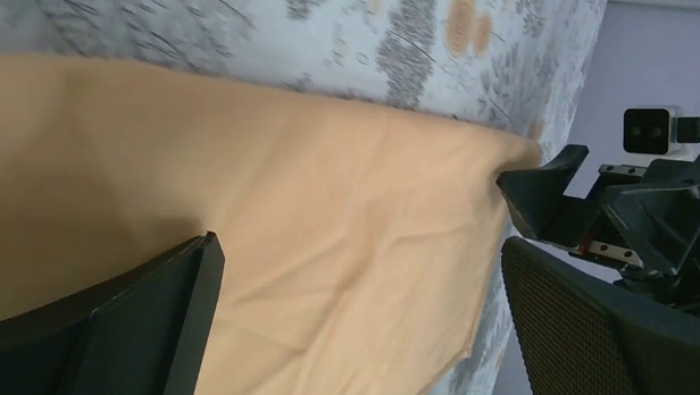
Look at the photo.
How far is it from the spot at pixel (103, 86) over to the spot at pixel (135, 310) (millimetres)?
54 millimeters

How far is it from the spot at pixel (176, 349) over to the spot at pixel (542, 52) (millimetres)?
433 millimeters

How far is it from the spot at pixel (556, 266) over to the spot at pixel (133, 3) (millimetres)?
116 millimeters

Could you check which is nearer to the camera, the spot at pixel (556, 266) or the spot at pixel (542, 52)?
The spot at pixel (556, 266)

